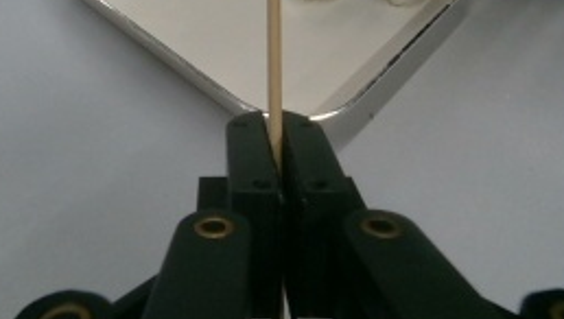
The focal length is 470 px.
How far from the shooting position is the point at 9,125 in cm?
15.3

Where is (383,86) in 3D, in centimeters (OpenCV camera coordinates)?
(4.0, -2.9, 19.3)

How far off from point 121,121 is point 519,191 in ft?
0.463

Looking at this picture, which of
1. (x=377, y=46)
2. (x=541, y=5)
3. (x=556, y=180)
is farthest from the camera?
(x=541, y=5)

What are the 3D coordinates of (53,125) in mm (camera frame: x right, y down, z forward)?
(-80, -12, 157)

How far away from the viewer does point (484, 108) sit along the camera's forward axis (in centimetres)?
19.7

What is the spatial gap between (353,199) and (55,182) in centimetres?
10.7

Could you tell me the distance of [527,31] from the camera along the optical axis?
0.229 m

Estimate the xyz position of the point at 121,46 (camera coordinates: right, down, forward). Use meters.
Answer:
(-0.065, -0.045, 0.182)

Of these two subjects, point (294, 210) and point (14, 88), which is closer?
point (294, 210)

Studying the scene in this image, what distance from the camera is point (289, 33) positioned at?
199mm

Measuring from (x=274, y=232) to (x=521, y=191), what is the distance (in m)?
0.129

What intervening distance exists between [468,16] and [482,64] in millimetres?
32

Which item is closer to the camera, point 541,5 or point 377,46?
point 377,46

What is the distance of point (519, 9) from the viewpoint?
237mm

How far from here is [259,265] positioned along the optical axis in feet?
0.256

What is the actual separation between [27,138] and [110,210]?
0.041 m

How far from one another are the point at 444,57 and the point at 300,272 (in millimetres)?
160

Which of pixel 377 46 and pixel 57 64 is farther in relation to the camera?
pixel 377 46

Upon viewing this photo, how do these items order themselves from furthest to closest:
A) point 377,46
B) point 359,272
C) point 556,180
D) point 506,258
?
point 377,46, point 556,180, point 506,258, point 359,272

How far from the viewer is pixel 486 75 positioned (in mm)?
208

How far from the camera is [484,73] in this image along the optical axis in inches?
8.19

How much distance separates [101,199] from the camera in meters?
0.145
